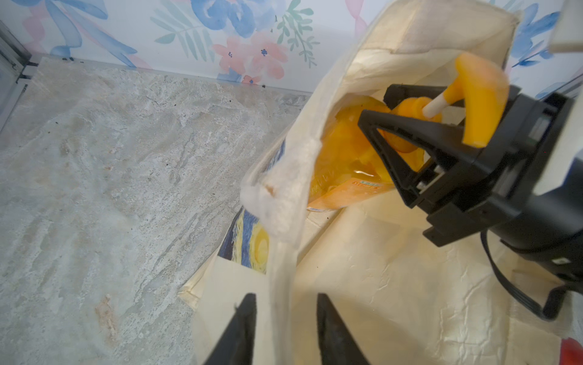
[request] Tell me the distance from the camera to the spot at (458, 217). Reply in plain English.
[reply] Its depth is about 0.124 metres.
[request] Is the spot at (389, 32) nearer the camera than the spot at (507, 160) is?
[reply] nope
[request] How far are the spot at (168, 134) and the spot at (458, 217) from each other? Reply in plain English.
[reply] Best guess: 0.413 metres.
[request] Calculate the distance from the spot at (507, 160) to the spot at (478, 123). Reply in plain English.
[reply] Roughly 0.027 metres in a straight line.
[request] Is it more than 0.08 metres from the camera to the spot at (417, 133)?
[reply] yep
